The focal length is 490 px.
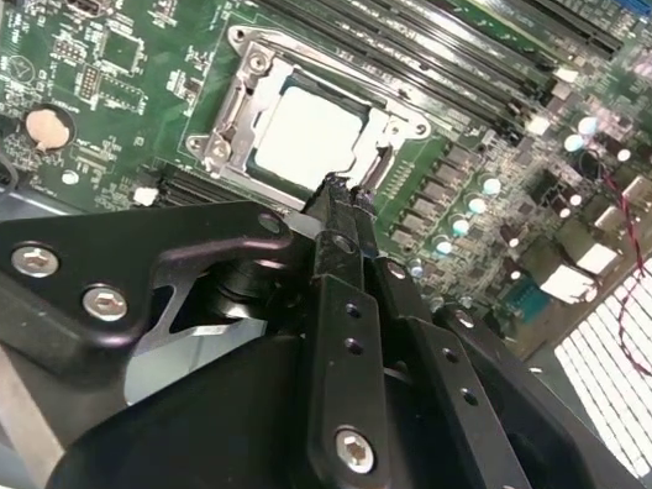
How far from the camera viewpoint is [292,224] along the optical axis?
0.415 ft

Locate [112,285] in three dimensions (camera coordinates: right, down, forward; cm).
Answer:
(-3.2, 0.6, 7.2)

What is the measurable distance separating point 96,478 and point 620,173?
0.260 metres

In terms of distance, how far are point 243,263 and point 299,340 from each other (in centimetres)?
2.5

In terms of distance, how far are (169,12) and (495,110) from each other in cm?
15.2

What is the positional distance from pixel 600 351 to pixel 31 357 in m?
0.244

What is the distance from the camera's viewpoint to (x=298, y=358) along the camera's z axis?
0.272ft

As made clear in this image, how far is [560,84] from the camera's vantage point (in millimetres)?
212

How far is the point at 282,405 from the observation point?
73mm

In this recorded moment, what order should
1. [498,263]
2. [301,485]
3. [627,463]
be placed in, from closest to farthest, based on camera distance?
[301,485], [627,463], [498,263]

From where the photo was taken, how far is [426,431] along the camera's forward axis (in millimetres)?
81

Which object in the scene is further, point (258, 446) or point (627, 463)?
point (627, 463)

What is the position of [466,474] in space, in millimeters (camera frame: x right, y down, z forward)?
(19, 32, 69)

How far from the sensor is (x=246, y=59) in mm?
211

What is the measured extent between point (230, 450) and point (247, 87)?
0.184 metres

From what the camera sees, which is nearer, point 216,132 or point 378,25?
point 378,25

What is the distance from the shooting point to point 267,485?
0.060 m

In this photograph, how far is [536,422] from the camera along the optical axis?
0.097 m

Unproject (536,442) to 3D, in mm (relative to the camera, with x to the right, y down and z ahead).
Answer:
(41, 38, 96)

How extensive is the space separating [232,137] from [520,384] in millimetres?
173

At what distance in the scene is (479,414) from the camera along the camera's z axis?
0.081 m

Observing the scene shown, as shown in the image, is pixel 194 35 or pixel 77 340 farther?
pixel 194 35

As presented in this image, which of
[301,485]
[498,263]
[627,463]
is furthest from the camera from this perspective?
[498,263]
